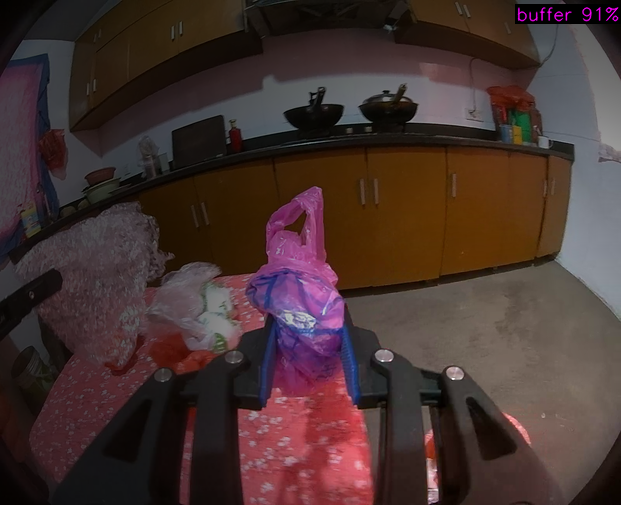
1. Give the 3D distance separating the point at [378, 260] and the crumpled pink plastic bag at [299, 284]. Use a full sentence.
Measured in 3D, the distance from the point at [378, 260] to the crumpled pink plastic bag at [299, 284] is 40.8 inches.
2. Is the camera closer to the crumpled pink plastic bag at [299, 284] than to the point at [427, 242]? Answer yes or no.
Yes.
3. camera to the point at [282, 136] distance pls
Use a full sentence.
The point at [282, 136] appears at a camera distance of 53.4 inches.
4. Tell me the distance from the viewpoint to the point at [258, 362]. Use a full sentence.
The distance between the lens and the point at [258, 362] is 3.0 inches.
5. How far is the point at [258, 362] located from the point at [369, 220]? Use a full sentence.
The actual distance between the point at [258, 362] and the point at [369, 220] is close to 39.2 inches.
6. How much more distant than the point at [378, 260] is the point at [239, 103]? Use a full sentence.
How much farther the point at [239, 103] is than the point at [378, 260] from the camera: 7.6 inches.
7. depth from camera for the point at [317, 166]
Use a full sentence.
The point at [317, 166] sits 36.4 inches from the camera.
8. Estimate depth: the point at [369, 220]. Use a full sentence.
The estimated depth of the point at [369, 220] from the camera is 39.9 inches.
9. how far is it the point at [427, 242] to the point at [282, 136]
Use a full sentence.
The distance of the point at [427, 242] from the point at [282, 136] is about 41.1 inches.
